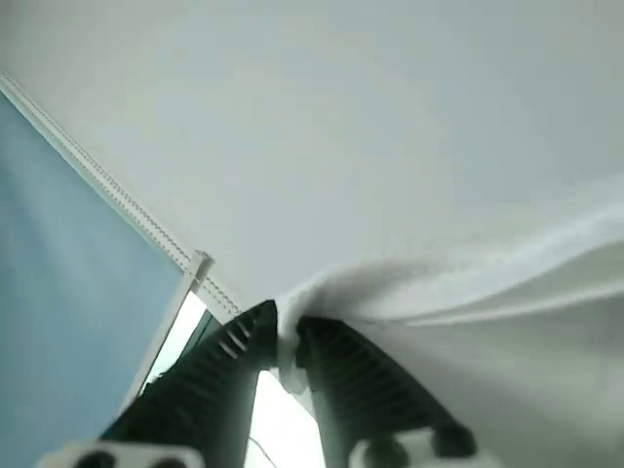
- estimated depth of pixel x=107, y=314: 93.3 cm
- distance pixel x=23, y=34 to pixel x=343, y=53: 79.5 cm
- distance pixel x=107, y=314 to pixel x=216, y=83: 53.1 cm
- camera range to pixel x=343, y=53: 69.0 cm
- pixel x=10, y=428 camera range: 105.6 cm
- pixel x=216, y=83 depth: 78.5 cm
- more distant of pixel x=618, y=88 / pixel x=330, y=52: pixel x=330, y=52
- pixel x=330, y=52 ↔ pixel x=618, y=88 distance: 39.8 cm
